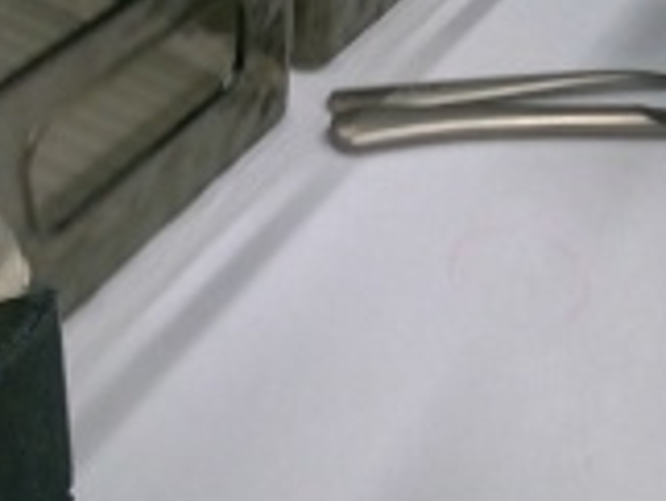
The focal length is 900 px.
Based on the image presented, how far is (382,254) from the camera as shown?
25.9cm

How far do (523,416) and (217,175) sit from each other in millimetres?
117

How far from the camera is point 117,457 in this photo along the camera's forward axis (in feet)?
0.67

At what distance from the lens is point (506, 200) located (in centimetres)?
28.0

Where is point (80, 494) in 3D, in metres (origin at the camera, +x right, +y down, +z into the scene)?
(-0.057, 0.055, 0.198)

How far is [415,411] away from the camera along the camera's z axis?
0.22m

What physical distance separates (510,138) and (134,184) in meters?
0.13

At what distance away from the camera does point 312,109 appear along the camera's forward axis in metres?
0.30

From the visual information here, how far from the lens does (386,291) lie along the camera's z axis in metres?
0.25

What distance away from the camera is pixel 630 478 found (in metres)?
0.21

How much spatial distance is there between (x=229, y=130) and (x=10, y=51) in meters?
0.10

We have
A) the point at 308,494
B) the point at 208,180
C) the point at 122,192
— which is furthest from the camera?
the point at 208,180

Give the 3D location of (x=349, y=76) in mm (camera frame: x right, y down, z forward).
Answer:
(6, -61, 319)

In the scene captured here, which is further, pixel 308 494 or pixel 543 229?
pixel 543 229

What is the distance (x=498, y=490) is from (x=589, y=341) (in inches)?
2.19

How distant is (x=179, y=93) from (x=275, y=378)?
0.09 metres

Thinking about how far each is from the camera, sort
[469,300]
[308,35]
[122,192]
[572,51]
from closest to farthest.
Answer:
1. [122,192]
2. [469,300]
3. [308,35]
4. [572,51]

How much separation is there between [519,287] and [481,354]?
2.8 cm

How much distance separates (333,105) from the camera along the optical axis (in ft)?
0.99

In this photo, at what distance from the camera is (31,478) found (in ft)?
0.28

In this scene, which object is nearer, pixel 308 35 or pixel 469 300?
pixel 469 300

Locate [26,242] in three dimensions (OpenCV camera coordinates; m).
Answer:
(-0.069, -0.002, 0.201)

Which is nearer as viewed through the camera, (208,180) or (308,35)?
(208,180)
